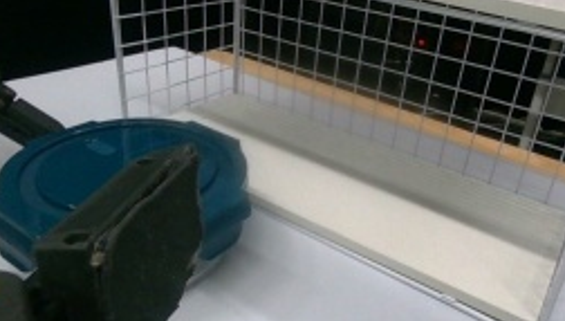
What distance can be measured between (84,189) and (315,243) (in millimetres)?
164

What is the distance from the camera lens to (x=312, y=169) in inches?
17.40

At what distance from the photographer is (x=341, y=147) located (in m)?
0.483

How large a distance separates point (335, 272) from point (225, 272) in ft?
0.248

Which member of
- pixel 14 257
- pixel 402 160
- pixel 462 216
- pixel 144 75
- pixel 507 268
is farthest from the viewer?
pixel 144 75

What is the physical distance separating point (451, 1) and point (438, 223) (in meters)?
0.188

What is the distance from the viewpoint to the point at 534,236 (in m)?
0.363

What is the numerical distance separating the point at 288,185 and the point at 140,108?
9.42 inches

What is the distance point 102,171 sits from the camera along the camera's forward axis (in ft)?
1.039

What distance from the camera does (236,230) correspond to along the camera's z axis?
0.299 metres

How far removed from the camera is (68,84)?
2.040 feet

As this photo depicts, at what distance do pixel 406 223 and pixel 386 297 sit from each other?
0.073m

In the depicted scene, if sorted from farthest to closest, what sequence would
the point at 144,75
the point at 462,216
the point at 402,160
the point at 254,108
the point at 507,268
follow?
the point at 144,75 > the point at 254,108 > the point at 402,160 > the point at 462,216 > the point at 507,268

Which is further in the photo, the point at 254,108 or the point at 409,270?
the point at 254,108

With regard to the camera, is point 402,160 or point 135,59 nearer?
point 402,160

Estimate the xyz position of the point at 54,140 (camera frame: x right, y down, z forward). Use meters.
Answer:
(-0.149, -0.014, 0.343)

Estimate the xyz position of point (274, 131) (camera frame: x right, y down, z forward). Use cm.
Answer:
(-0.6, -3.0, 50.6)

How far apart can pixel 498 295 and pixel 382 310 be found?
0.078 m

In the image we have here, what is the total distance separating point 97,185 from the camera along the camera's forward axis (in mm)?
303

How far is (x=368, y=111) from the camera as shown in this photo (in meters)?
0.598

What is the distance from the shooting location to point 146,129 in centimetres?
37.0

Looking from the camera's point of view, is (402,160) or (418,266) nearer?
(418,266)

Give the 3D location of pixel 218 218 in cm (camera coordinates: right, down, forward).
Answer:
(-3.5, 3.3, 28.5)
